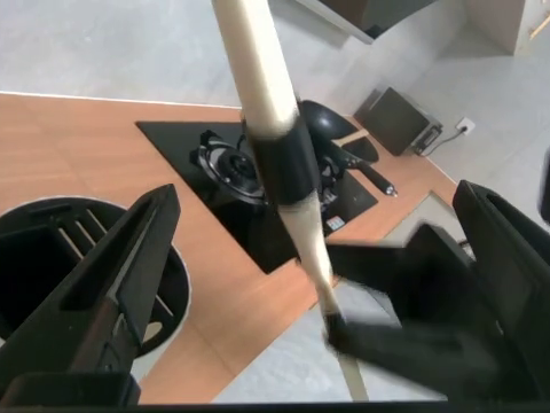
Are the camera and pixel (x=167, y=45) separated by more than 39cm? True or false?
True.
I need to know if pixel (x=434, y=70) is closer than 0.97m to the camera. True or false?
False.
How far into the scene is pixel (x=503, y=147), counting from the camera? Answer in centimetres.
~148.0cm.
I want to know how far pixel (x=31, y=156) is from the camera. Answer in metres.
~0.524m.
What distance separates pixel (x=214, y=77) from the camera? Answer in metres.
~0.856m.
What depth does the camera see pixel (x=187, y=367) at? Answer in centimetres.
~44.2cm.
